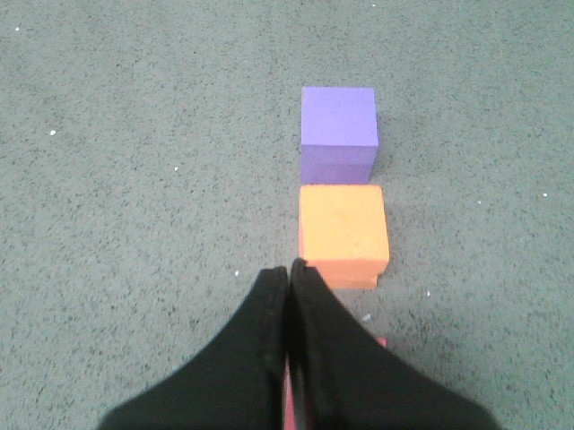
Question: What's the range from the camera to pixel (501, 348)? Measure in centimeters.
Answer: It's roughly 32 cm from the lens.

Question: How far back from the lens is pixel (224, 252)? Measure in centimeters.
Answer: 36 cm, roughly.

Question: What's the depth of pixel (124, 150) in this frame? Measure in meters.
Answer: Around 0.42 m.

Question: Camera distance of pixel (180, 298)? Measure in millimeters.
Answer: 346 mm.

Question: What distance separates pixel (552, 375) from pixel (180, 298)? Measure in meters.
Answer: Around 0.28 m, point to point.

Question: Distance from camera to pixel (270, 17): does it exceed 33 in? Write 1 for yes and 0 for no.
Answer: 0

